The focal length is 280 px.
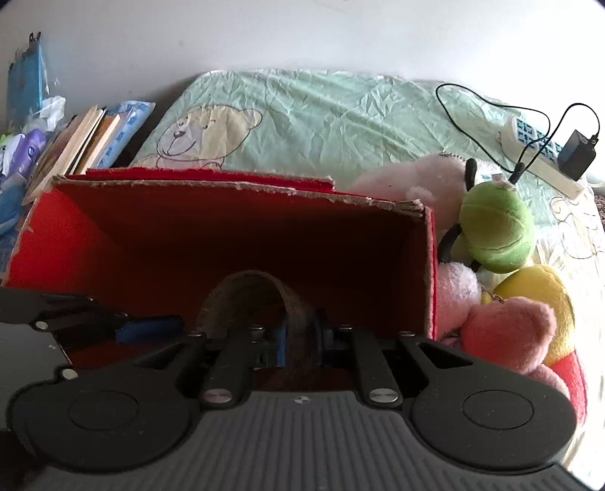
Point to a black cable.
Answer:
(483, 110)

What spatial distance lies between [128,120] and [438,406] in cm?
54.5

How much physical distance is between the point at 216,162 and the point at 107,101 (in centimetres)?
41.7

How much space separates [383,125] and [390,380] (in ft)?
1.113

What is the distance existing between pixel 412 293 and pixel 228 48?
0.470 metres

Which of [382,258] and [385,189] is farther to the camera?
[385,189]

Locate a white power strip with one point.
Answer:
(543, 156)

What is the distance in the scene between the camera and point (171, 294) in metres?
0.236

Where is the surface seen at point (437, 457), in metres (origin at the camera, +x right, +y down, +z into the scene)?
(0.024, 0.038, 0.036)

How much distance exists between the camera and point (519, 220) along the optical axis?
5.50 inches

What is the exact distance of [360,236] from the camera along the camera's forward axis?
0.155 m

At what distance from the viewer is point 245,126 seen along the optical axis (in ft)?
1.155

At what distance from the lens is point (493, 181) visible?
0.154 meters

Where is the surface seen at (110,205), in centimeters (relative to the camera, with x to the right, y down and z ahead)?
(-14.5, -3.0, 17.5)

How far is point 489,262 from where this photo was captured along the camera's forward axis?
0.577ft

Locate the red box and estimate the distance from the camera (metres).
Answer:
[226, 234], 0.183 metres

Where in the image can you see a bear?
(204,132)

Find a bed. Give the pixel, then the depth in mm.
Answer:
(340,125), 341 mm

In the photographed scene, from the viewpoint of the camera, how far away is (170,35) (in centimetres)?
34.9

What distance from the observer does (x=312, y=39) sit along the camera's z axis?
354 mm

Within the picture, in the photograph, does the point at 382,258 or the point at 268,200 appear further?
the point at 382,258

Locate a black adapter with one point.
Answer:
[576, 155]

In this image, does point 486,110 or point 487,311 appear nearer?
point 487,311
